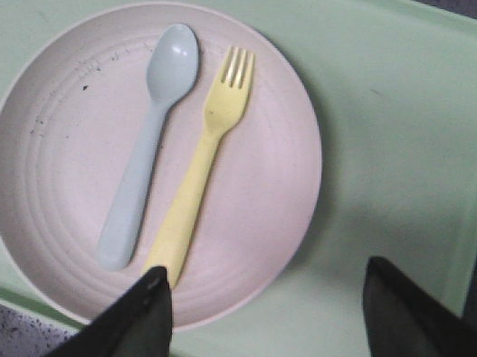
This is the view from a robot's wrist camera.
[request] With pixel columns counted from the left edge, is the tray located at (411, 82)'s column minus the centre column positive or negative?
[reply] positive
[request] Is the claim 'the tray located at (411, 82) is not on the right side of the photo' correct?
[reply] no
